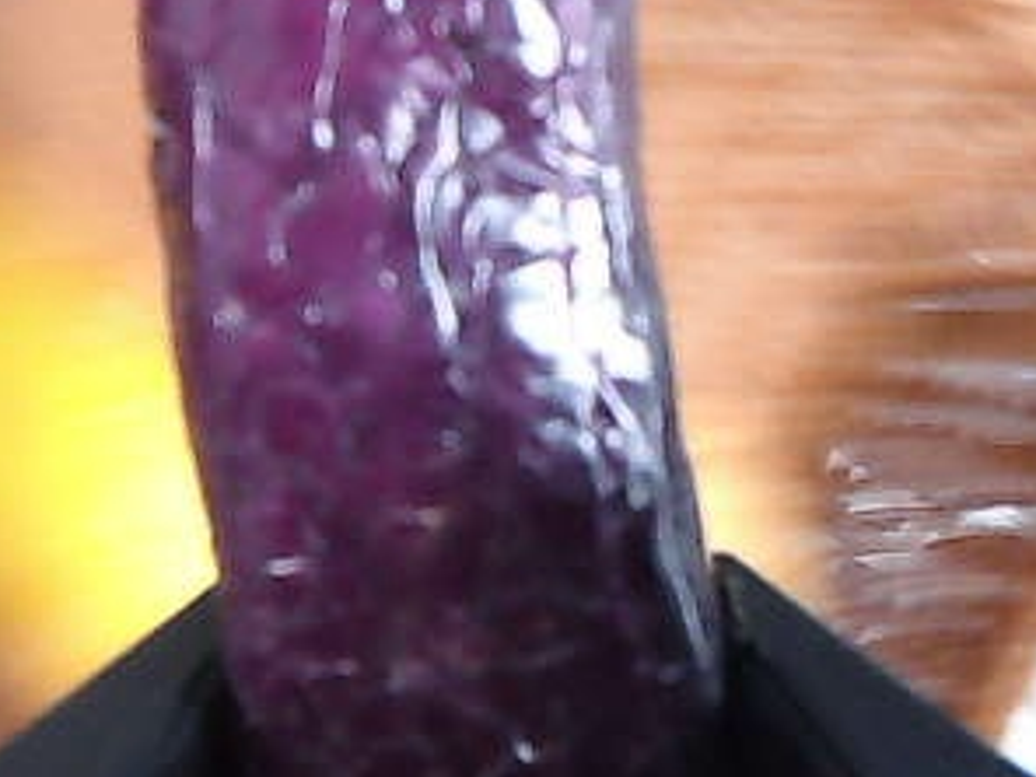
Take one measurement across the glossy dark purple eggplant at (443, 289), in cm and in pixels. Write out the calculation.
Actual span ≈ 3.1 cm
Edge pixels: (177, 326), (652, 261)
Span in the image = sqrt((652 - 177)^2 + (326 - 261)^2) = 479 px
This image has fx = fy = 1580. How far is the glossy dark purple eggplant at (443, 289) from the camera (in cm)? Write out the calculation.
Depth = focal length * actual span / span in the image = 1580 * 3.1 / 479 = 10.2 cm
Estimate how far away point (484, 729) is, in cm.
10.2
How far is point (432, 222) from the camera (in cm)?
10.0
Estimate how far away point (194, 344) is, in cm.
10.4
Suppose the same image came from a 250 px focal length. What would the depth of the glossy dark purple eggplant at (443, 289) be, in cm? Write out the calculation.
Depth = focal length * actual span / span in the image = 250 * 3.1 / 479 = 1.6 cm
